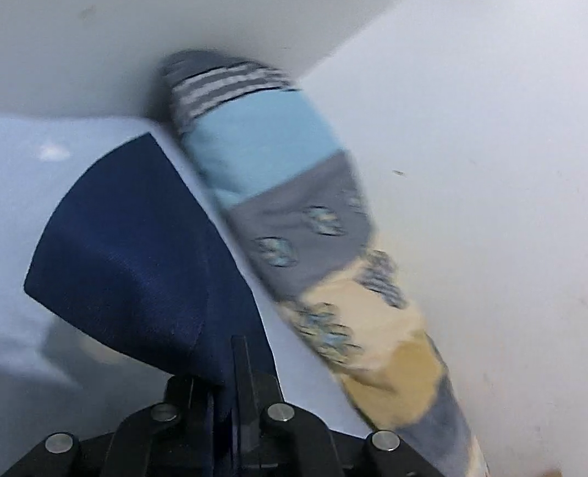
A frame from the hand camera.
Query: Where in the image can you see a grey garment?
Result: I can't tell, because I don't see any grey garment.
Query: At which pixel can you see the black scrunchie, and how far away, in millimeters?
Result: This image doesn't seem to have a black scrunchie in it.
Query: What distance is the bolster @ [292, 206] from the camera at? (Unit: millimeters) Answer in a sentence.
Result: It's roughly 385 mm from the lens.
